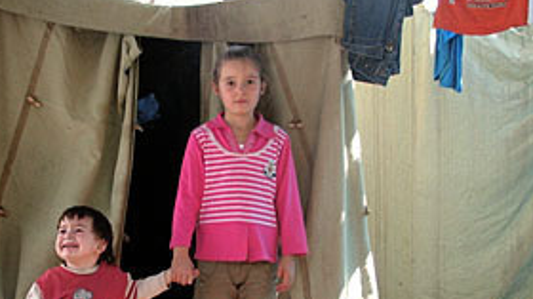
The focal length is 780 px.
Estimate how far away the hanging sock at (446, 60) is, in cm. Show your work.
Endpoints: (448, 31), (447, 89)
True span ≈ 35.6 cm
Span in pixels = √((448 − 447)² + (89 − 31)²) = 58 px
Distance = focal length × true span ÷ span in pixels = 780 × 35.6 ÷ 58 = 478.8 cm
